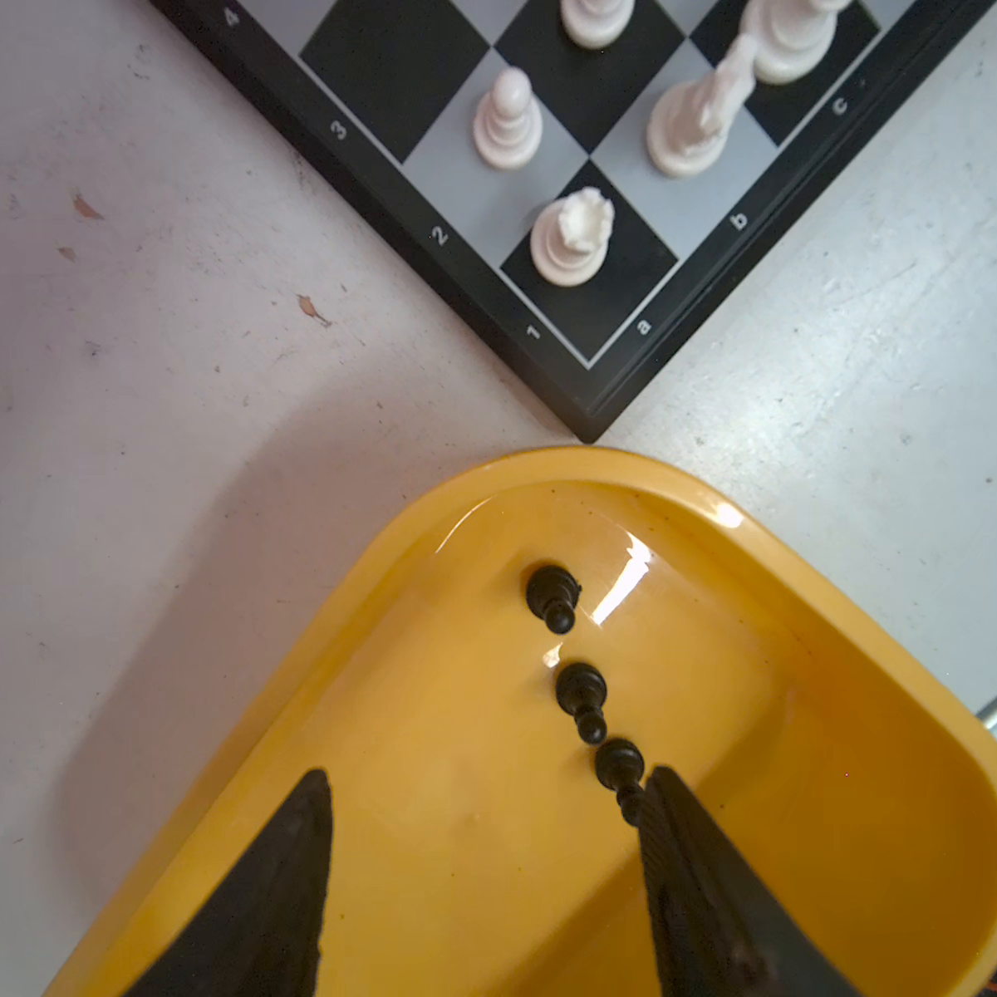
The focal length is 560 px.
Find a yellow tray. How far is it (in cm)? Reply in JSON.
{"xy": [852, 777], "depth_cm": 15.6}
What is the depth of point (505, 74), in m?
0.109
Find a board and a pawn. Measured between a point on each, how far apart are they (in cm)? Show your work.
Board: pixel (370, 77), depth ~ 12.9 cm
Pawn: pixel (508, 126), depth ~ 11.7 cm
Gap across the image ~ 3.6 cm
Depth gap = 12.9 - 11.7 = 1.2 cm
Distance = sqrt(gap across the image**2 + depth gap**2) = sqrt(3.6**2 + 1.2**2) = 3.8 cm
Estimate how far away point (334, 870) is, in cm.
19.2
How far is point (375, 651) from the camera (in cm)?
17.3
